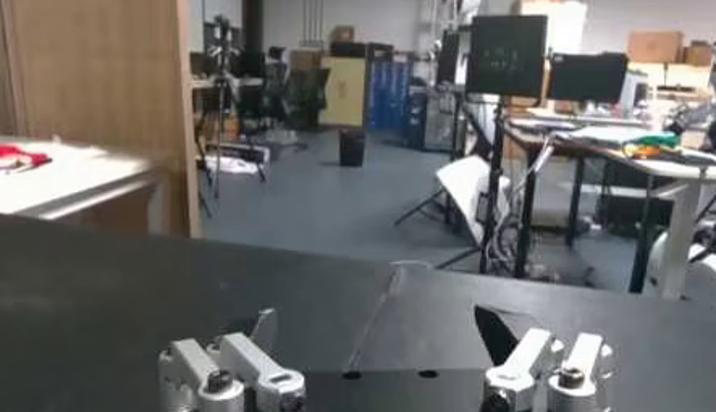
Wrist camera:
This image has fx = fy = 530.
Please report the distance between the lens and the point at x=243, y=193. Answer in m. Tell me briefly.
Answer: Somewhere near 4.11 meters.
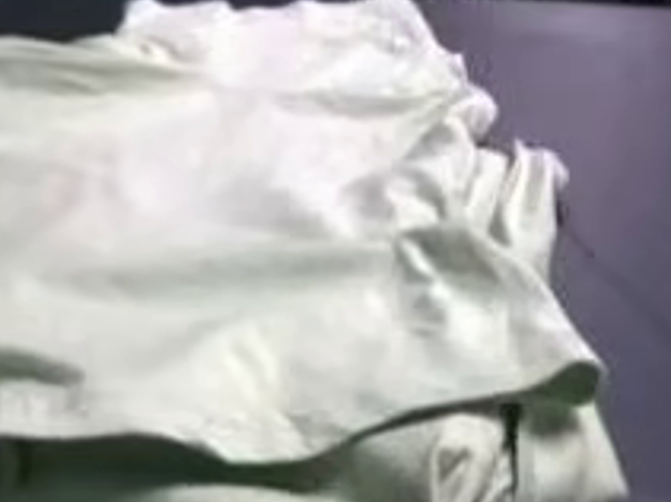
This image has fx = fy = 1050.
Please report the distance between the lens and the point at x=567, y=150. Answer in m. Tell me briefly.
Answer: Somewhere near 0.45 meters.
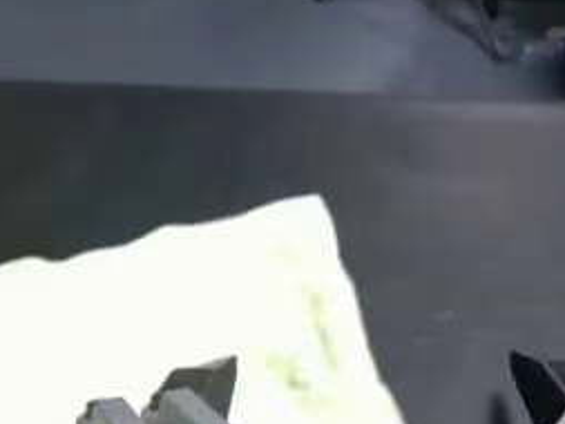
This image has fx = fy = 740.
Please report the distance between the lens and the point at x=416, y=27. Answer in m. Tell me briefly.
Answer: Somewhere near 2.03 meters.
